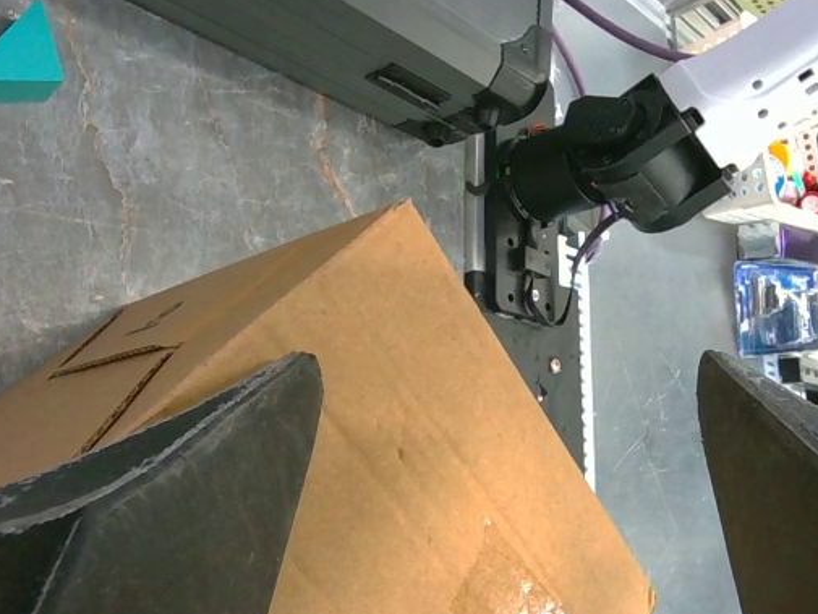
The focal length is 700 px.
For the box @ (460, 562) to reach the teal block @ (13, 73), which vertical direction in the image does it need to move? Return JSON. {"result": "up"}
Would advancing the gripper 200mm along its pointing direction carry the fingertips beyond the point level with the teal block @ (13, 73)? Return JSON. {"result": true}
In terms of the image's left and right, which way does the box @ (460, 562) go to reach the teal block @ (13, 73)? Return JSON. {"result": "left"}
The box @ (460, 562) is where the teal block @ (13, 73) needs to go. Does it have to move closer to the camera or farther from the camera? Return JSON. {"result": "closer"}
